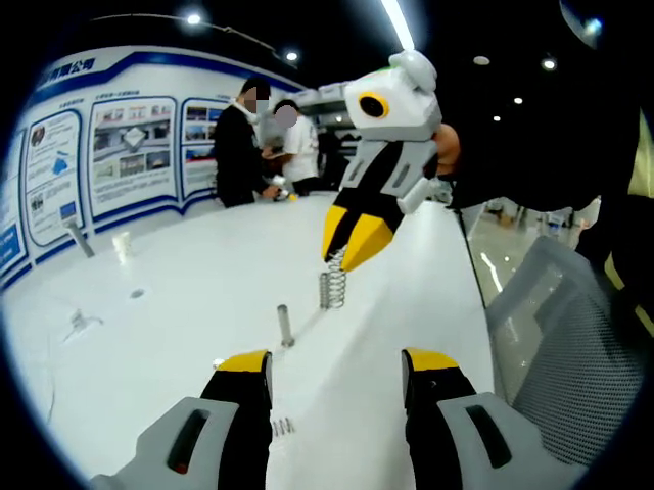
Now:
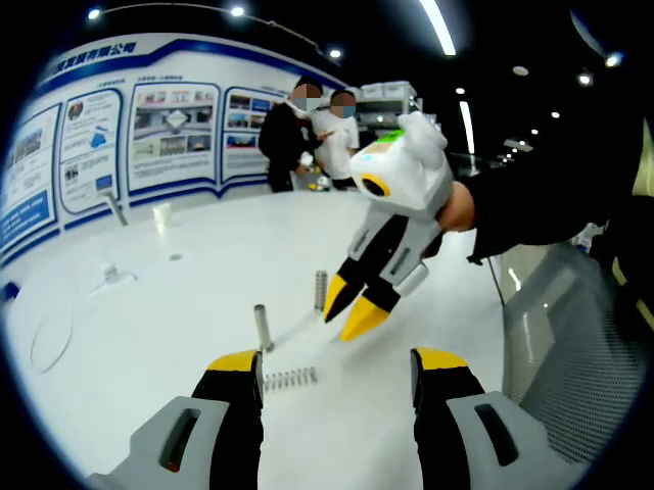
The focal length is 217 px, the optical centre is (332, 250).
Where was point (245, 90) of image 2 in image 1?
[202, 100]
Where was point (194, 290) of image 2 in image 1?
[157, 333]
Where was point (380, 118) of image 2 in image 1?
[339, 118]
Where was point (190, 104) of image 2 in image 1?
[147, 120]
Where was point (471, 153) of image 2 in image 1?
hidden
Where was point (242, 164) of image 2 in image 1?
[202, 178]
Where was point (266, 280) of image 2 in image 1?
[228, 314]
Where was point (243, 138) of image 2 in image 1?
[202, 150]
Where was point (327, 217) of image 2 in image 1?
[289, 230]
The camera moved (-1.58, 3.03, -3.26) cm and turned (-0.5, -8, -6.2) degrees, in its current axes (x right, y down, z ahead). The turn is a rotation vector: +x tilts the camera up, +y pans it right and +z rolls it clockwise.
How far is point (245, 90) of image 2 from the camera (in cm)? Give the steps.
Same point in image 1: (202, 100)
Lens distortion: too large to triangulate
Estimated depth ≈ 175.9 cm
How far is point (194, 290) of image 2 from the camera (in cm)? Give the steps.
Same point in image 1: (157, 333)
Lens distortion: too large to triangulate
Estimated depth ≈ 29.7 cm
